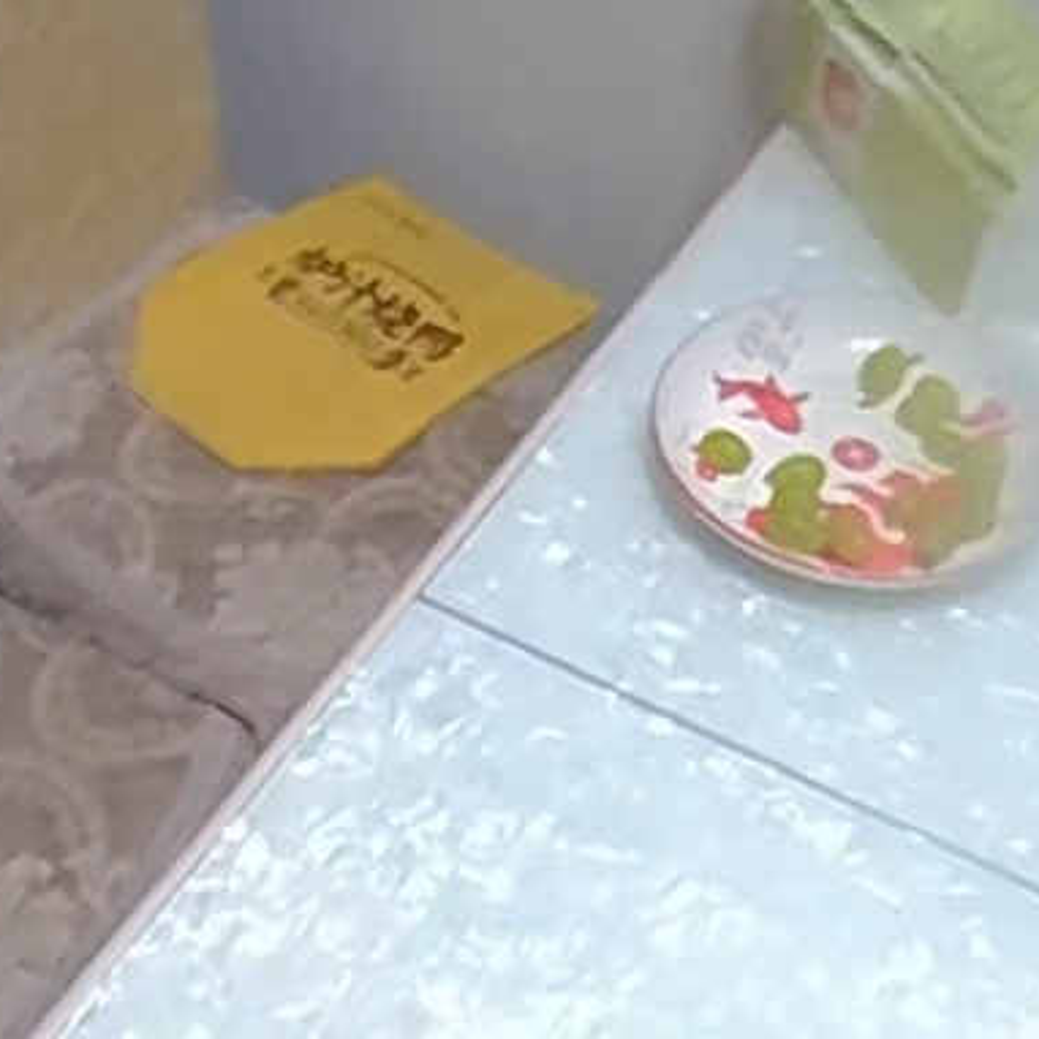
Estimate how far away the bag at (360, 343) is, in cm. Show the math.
Edges: (129, 379), (594, 303)
True size ≈ 37.9 cm
Size in pixels = √((594 - 129)² + (379 - 303)²) = 471 px
Focal length ≈ 1850 px
Depth = focal length × true size / size in pixels = 1850 × 37.9 / 471 = 148.9 cm
